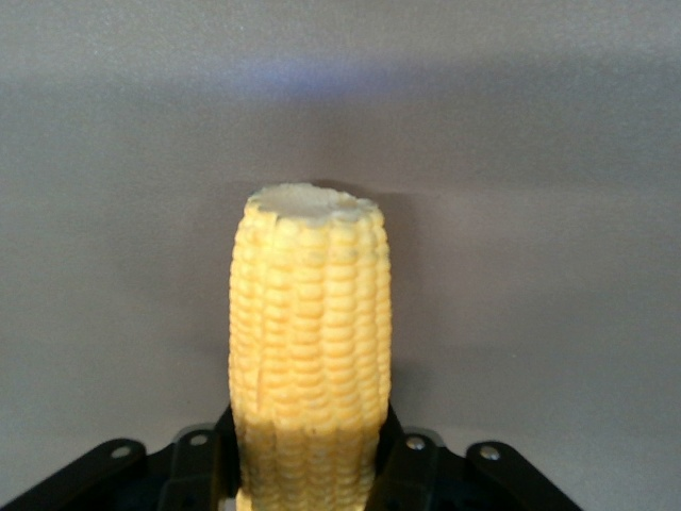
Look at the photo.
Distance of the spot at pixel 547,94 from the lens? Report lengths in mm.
Roughly 113 mm

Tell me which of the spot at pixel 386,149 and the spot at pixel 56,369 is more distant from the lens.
The spot at pixel 56,369

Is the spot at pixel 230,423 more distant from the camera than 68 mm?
Yep

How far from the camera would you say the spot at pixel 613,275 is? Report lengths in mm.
Roughly 132 mm

